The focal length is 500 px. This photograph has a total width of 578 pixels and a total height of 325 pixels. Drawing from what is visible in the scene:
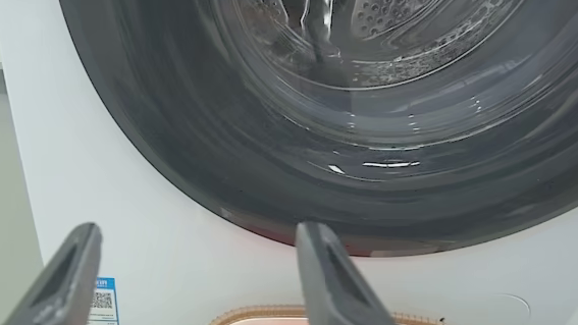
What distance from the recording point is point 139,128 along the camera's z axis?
1.179 feet

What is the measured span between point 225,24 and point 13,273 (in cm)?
49.3

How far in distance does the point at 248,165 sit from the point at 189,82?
0.268ft

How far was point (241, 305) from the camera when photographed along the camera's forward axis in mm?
529

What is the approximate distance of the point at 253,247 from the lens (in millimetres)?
479

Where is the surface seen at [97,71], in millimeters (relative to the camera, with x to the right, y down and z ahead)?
(-131, -63, 334)

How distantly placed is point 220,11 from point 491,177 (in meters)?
0.26

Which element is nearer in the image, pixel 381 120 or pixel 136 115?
pixel 136 115

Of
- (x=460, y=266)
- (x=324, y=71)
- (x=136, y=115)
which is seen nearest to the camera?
(x=136, y=115)

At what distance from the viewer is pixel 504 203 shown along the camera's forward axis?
1.488 feet

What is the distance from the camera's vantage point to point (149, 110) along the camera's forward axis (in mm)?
356

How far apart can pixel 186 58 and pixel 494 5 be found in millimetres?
242

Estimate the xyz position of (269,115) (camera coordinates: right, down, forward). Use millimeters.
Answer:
(-16, -36, 398)

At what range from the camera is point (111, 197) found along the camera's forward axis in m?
0.42

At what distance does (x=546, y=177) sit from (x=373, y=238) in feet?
0.48

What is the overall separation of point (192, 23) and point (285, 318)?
0.30 m

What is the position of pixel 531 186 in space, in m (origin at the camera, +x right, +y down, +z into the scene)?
(0.197, 0.022, 0.450)

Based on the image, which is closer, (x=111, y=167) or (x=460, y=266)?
(x=111, y=167)

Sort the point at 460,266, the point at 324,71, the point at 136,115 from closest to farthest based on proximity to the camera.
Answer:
the point at 136,115
the point at 324,71
the point at 460,266

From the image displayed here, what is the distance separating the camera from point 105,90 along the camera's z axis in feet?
1.12

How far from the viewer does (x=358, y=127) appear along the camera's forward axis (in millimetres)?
427

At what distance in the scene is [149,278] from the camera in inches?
19.17

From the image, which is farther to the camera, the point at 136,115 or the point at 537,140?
the point at 537,140
